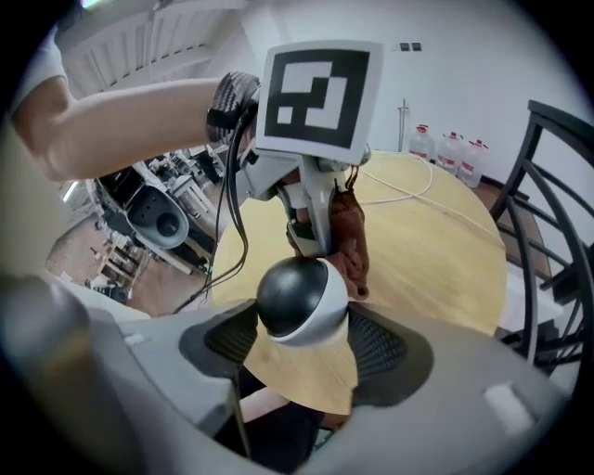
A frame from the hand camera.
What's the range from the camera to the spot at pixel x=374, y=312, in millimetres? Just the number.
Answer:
68
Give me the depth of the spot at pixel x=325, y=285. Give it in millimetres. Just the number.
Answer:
77
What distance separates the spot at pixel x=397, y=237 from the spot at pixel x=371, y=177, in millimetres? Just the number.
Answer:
178
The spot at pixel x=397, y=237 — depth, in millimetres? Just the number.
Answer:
189
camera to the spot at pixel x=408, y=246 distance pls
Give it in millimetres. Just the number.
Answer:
176
